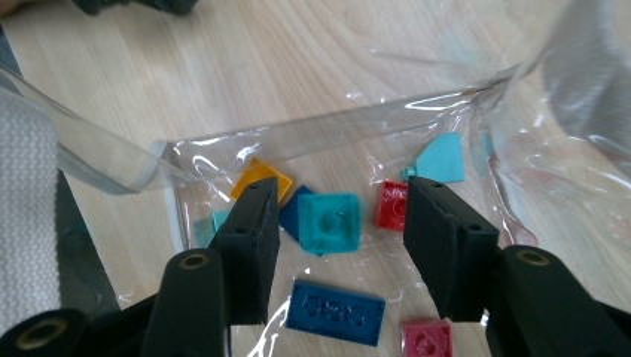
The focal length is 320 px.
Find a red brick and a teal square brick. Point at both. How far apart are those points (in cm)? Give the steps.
Red brick: at (390, 204), depth ≈ 21.7 cm
Teal square brick: at (332, 222), depth ≈ 21.4 cm
Gap in the image plane ≈ 4.1 cm
Depth gap = 21.7 − 21.4 = 0.3 cm
Distance = √(gap in the image plane² + depth gap²) = √(4.1² + 0.3²) = 4.1 cm
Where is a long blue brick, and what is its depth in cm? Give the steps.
Position in the image: (337, 313)
Edges: (290, 302), (380, 322)
Size in the image = √((380 − 290)² + (322 − 302)²) = 92 px
True size ≈ 6.3 cm
Distance from the camera = focal length × true size / size in the image = 320 × 6.3 / 92 = 21.9 cm
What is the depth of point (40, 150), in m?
0.105
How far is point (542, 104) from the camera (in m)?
0.235
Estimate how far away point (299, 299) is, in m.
0.224
